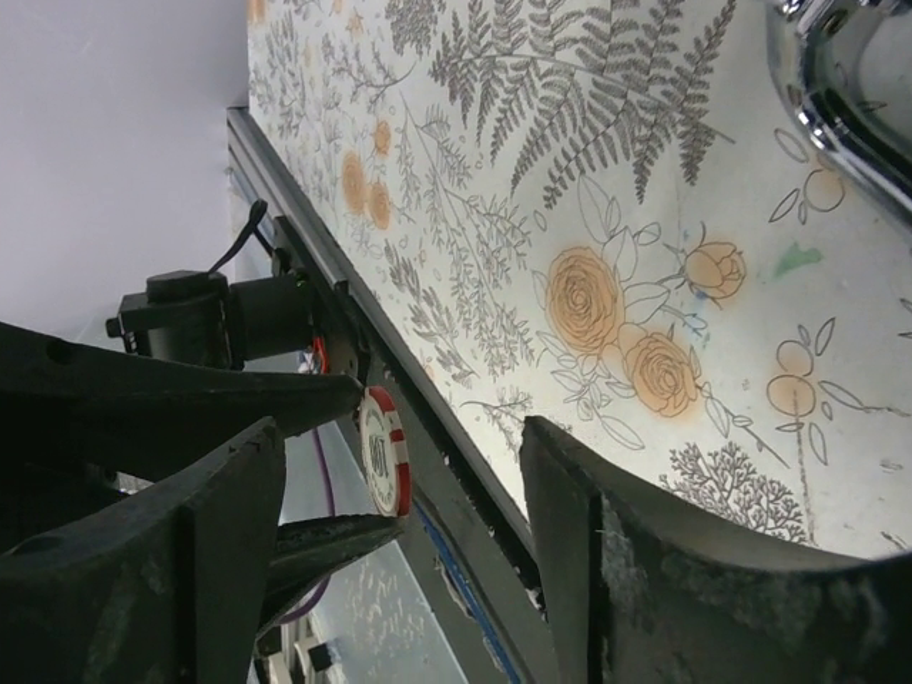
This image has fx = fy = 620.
Can you confirm the floral cloth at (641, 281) lies to the right of the end effector? (yes/no) yes
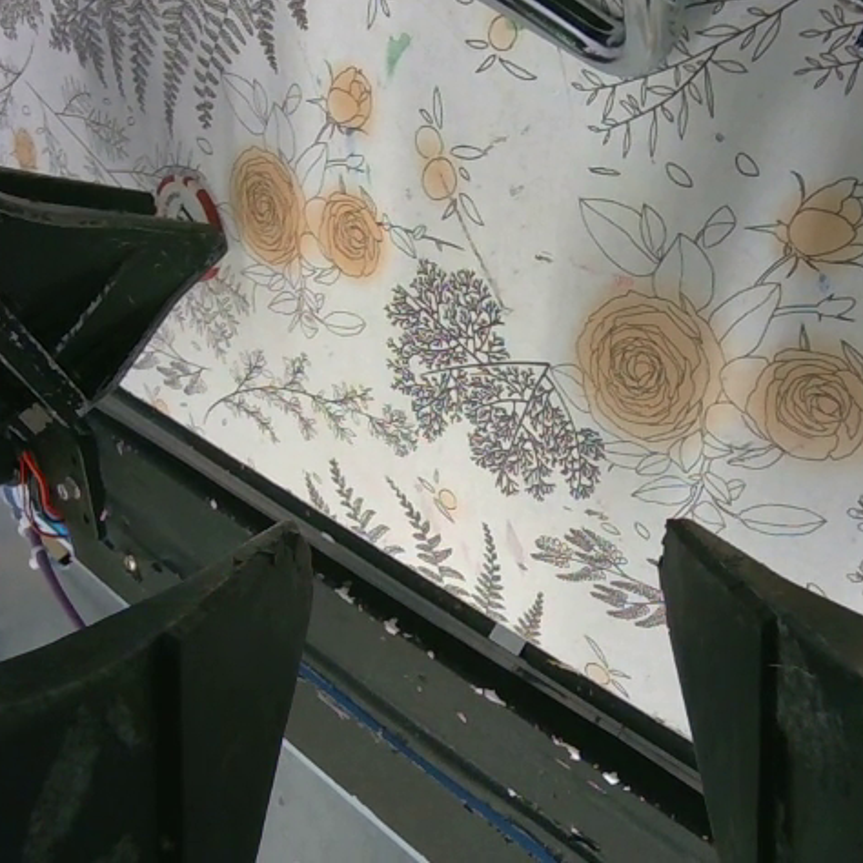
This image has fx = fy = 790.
Can you confirm the floral cloth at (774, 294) lies to the right of the end effector? (yes/no) yes
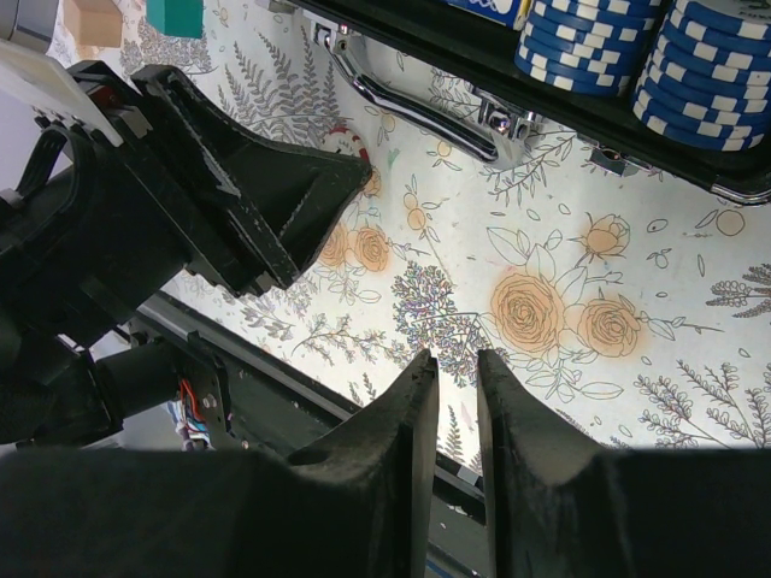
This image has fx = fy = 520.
Can you confirm the floral cloth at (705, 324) lies to the right of the end effector? (yes/no) yes
